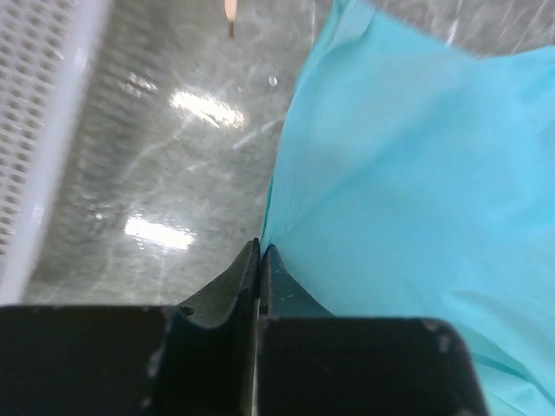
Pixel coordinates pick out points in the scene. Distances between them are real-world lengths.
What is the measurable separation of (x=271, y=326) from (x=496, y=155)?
0.338m

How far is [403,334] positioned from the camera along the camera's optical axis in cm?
3.2

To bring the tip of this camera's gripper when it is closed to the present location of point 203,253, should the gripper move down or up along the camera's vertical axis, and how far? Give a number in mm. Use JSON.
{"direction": "down", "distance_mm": 22}

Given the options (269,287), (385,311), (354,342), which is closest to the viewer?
(354,342)

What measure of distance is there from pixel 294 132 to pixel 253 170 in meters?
0.052

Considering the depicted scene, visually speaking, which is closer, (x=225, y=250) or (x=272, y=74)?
(x=272, y=74)

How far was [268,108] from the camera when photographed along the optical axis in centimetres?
29.5

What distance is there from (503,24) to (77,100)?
37.7 centimetres

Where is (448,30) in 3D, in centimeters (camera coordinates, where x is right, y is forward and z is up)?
(15.3, 29.8, 16.0)

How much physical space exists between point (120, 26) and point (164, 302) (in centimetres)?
24.0

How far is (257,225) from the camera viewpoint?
313 mm

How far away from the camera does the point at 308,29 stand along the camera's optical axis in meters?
0.286

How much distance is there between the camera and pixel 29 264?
297 millimetres

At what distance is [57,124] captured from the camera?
0.904 feet

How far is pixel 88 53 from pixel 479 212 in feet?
1.187

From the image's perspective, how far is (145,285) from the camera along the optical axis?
0.313 meters

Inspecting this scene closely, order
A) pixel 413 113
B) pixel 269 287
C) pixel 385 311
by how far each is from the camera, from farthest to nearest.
pixel 385 311 → pixel 413 113 → pixel 269 287

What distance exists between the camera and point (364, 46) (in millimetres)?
278

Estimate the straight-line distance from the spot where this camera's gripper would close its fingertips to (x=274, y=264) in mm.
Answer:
37

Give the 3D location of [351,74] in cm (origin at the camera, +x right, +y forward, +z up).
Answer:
(6.2, 27.7, 11.1)

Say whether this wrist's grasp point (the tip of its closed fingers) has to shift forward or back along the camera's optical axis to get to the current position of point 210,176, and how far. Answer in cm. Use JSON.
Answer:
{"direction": "forward", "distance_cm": 15.1}

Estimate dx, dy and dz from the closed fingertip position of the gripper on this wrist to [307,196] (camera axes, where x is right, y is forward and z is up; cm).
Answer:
(3.2, 13.4, 2.9)

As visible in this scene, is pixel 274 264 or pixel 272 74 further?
pixel 272 74

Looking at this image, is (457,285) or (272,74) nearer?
(272,74)

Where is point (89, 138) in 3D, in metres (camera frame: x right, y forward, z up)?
(-0.157, 0.283, 0.061)

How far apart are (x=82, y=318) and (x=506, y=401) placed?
0.387 meters

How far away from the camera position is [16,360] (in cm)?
3.1
